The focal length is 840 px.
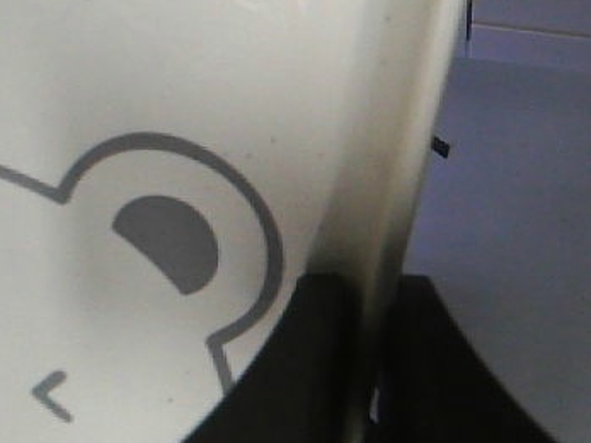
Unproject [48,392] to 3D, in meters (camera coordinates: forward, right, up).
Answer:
(0.154, -0.042, -0.029)

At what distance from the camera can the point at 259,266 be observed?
0.430 ft

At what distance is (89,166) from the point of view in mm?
132

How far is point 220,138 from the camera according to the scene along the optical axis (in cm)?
12.4

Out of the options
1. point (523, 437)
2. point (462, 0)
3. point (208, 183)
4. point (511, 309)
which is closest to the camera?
point (523, 437)

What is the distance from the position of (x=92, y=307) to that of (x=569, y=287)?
97.1 centimetres

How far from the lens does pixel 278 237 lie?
0.128 m

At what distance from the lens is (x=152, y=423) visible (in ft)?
0.494

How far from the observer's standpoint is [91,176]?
5.24 inches

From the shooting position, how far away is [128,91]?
0.124m

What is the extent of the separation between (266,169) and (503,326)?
0.997 m

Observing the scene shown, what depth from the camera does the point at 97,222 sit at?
0.136 m

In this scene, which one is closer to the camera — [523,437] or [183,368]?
[523,437]

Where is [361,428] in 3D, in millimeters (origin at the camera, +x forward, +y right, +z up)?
(121, 9, -28)

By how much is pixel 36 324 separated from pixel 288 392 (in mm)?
75

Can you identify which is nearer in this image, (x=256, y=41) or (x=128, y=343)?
(x=256, y=41)

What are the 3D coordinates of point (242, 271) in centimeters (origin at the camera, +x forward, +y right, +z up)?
(13.3, -0.8, -0.8)

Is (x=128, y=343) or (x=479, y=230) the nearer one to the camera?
(x=128, y=343)

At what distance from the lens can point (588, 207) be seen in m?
1.008

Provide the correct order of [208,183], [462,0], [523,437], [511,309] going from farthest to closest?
[511,309]
[208,183]
[462,0]
[523,437]

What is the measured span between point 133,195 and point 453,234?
978 millimetres

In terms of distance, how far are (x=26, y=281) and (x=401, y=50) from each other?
7.5 cm
